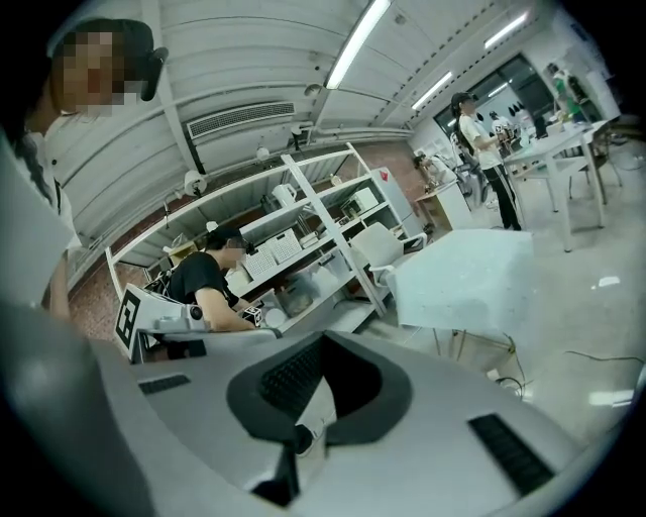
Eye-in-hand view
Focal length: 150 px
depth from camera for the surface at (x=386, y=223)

2.055 m

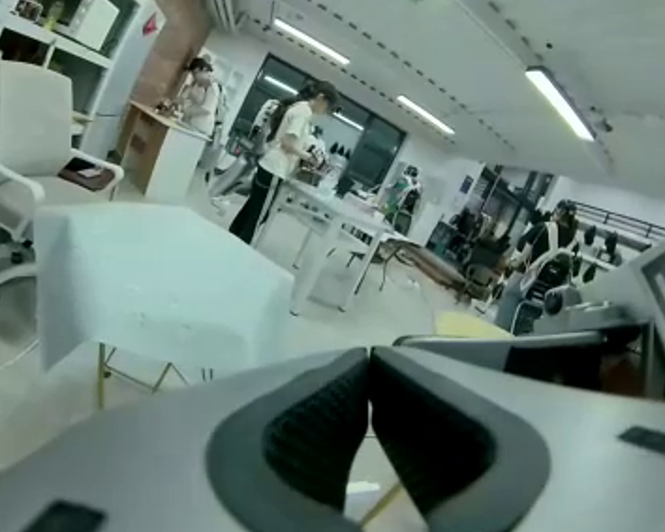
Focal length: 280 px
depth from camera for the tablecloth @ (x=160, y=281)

0.524 m

